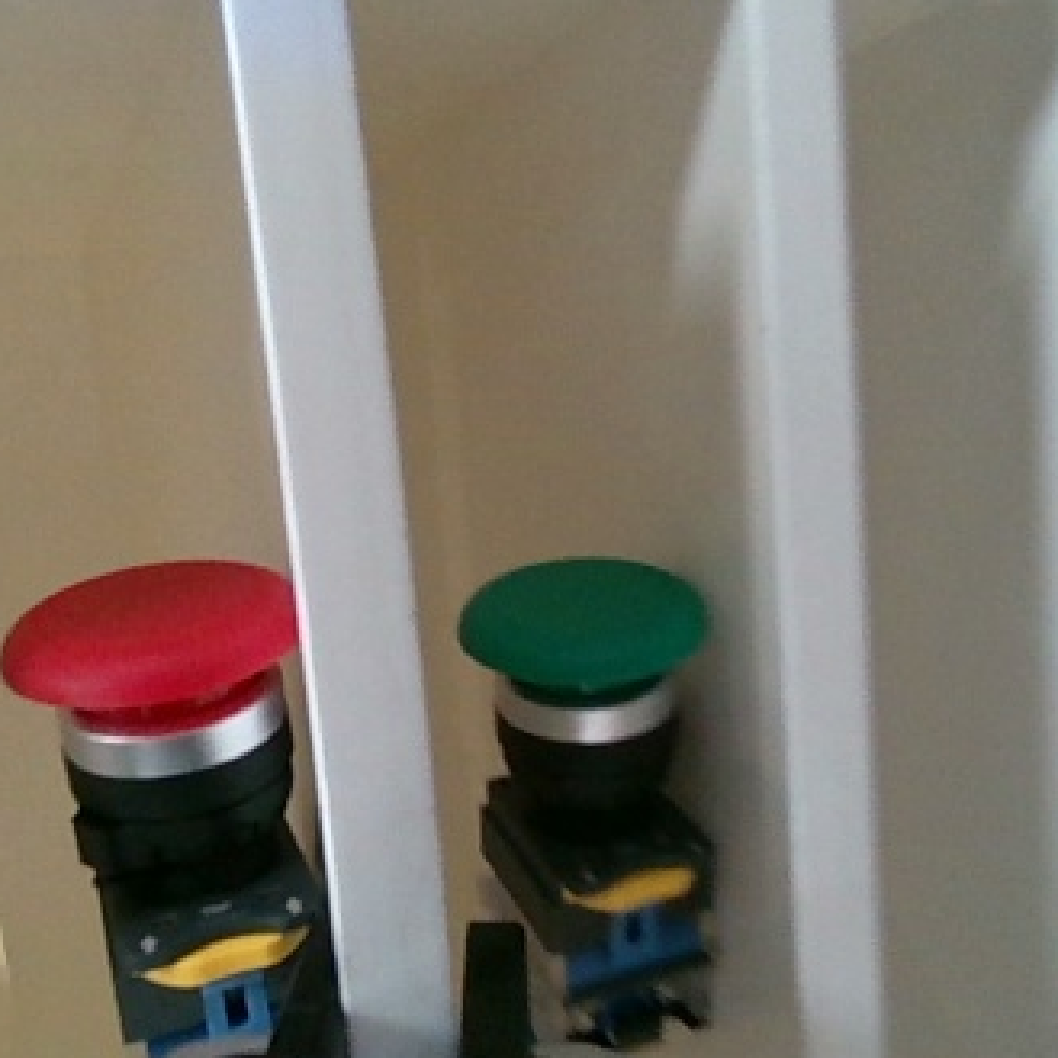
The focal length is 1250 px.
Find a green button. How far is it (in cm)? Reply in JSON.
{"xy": [583, 631], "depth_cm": 18.7}
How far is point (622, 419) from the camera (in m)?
0.21
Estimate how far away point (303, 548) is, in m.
0.13
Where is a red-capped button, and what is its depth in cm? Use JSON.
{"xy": [139, 641], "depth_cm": 16.4}
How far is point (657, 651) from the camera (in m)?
0.18
